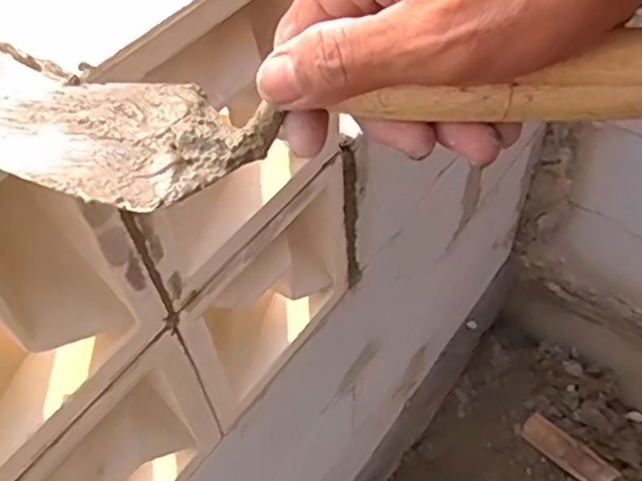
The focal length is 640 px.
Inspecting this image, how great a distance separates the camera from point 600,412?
1.359 metres

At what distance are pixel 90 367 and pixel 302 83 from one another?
25.9cm

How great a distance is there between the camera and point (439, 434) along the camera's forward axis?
130.8 cm

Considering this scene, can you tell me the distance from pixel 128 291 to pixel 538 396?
3.953 feet

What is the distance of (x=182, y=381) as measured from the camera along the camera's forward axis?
0.492 meters

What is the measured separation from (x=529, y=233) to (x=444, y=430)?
0.428m

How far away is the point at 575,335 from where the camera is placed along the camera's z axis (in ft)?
4.607

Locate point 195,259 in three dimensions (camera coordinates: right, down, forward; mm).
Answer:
(-87, 13, 441)

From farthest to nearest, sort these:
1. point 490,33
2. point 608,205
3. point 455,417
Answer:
point 455,417 > point 608,205 > point 490,33

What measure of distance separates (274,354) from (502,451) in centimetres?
89.5

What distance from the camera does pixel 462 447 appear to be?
132.4 cm

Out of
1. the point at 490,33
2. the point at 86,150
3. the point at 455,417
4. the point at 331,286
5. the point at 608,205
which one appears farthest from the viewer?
the point at 455,417

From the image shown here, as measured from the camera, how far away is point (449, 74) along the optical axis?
0.199 meters

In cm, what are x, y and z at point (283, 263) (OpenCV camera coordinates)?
(-3.3, 1.9, 56.0)

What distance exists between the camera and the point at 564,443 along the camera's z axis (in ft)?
4.375

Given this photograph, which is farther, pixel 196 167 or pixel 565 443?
pixel 565 443

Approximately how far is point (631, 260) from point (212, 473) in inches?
32.73

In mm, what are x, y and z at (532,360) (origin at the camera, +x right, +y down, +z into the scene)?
(458, 259, 1437)

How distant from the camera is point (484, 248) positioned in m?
1.201

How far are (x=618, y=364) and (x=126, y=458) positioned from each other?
117.5cm

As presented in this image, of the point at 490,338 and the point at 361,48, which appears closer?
the point at 361,48

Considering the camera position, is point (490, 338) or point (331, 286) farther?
point (490, 338)

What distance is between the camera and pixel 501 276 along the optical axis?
1.321 meters
